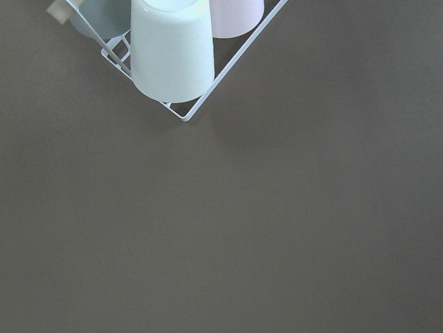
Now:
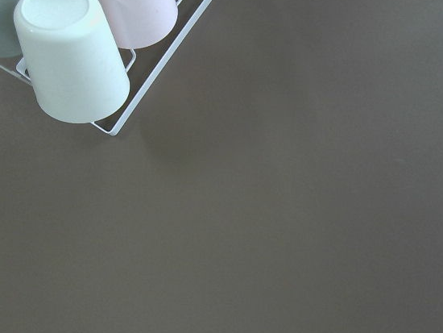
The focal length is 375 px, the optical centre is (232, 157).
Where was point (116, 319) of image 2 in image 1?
[176, 294]
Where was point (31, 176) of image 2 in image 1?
[106, 153]
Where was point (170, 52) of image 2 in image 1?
[244, 47]
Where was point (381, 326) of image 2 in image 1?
[435, 327]
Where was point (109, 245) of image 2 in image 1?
[175, 223]
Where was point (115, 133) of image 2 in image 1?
[187, 119]
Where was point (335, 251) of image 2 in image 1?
[394, 248]
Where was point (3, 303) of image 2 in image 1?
[71, 269]
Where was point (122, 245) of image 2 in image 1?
[186, 224]
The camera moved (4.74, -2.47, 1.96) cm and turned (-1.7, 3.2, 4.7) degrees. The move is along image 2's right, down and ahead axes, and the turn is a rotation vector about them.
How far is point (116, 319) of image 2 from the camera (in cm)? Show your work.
In image 1: (176, 294)
Lens distortion: small
Without the rotation = (176, 294) rotated by (1.7, -3.2, -4.7) degrees = (166, 288)
Disparity in x = 166 - 116 = 50 px
Pixels from centre = 166 - 232 = -66 px
Depth = (focal length * move right - pixels from centre * move ahead) / disparity = (375 * 4.74 - (-66) * 1.96) / 50 = (1777.5 - (-129.36)) / 50 = 1906.86 / 50 = 38.1 cm
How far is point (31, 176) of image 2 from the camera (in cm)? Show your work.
In image 1: (106, 153)
Lens distortion: small
Without the rotation = (106, 153) rotated by (1.7, -3.2, -4.7) degrees = (82, 153)
Disparity in x = 82 - 31 = 51 px
Pixels from centre = 82 - 232 = -150 px
Depth = (focal length * move right - pixels from centre * move ahead) / disparity = (375 * 4.74 - (-150) * 1.96) / 51 = (1777.5 - (-294)) / 51 = 2071.5 / 51 = 40.6 cm
